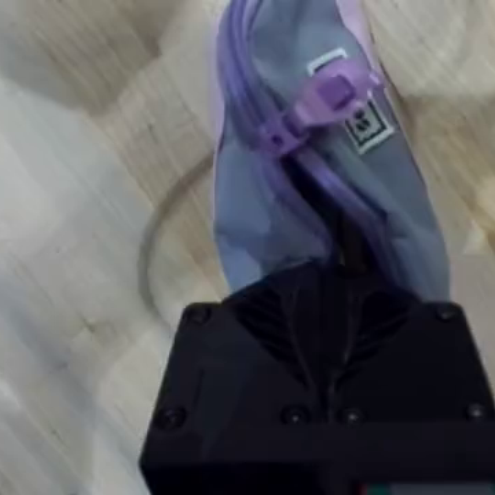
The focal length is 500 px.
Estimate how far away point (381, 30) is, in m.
0.238
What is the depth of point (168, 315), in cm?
28.0
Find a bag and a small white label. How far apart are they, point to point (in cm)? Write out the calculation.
Bag: at (310, 117), depth ≈ 17.7 cm
Small white label: at (369, 125), depth ≈ 18.8 cm
Difference across the image ≈ 2.2 cm
Depth difference = 18.8 - 17.7 = 1.1 cm
Total distance = sqrt(difference across the image^2 + depth difference^2) = sqrt(2.2^2 + 1.1^2) = 2.5 cm
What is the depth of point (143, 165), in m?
0.261
